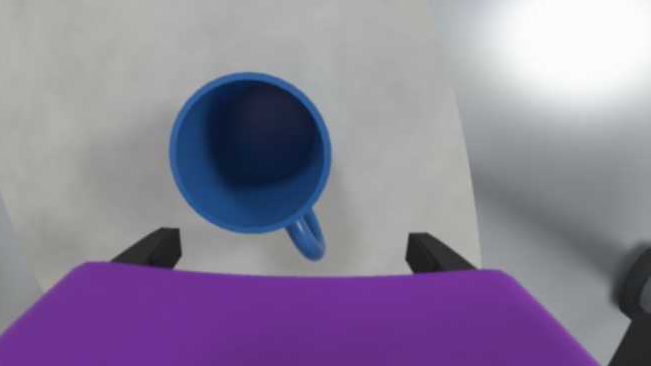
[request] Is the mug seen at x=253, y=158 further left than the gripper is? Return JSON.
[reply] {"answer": true}
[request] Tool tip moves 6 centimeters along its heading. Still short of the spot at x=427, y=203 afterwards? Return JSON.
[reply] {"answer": true}
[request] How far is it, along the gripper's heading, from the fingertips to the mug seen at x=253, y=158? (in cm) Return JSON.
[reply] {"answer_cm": 8.9}
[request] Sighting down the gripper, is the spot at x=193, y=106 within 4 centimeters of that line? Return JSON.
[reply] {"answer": false}
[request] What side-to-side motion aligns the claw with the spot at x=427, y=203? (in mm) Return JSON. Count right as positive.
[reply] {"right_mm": 95}
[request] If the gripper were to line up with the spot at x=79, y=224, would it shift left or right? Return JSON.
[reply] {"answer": "left"}
